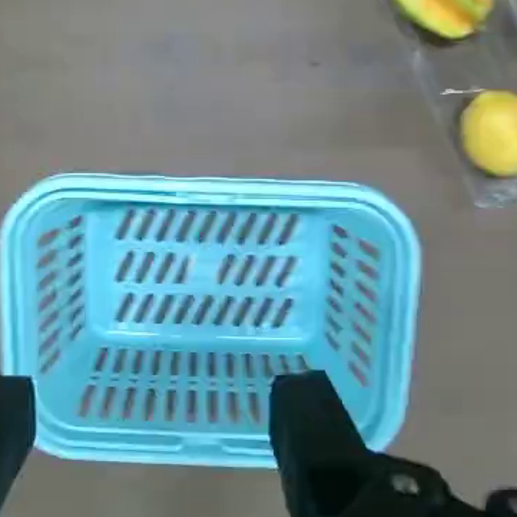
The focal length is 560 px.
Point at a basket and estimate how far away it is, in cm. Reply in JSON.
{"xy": [161, 297], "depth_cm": 61.5}
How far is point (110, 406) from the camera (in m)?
0.50
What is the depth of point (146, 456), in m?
0.45
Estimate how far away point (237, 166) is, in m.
0.59
